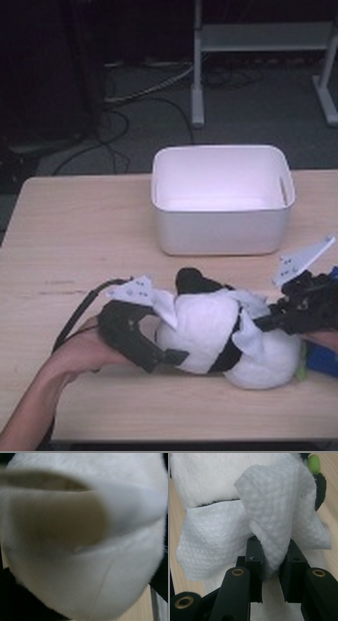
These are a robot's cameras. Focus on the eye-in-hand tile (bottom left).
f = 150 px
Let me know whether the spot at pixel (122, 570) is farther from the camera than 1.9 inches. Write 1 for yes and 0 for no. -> 1
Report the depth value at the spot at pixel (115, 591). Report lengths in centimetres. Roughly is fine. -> around 7 centimetres
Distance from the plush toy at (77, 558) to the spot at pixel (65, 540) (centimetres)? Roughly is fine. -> around 1 centimetre
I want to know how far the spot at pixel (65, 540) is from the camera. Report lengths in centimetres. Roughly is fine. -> around 6 centimetres
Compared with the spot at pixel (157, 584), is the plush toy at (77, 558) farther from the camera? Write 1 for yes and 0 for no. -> 0
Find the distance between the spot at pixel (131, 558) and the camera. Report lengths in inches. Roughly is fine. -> around 3 inches
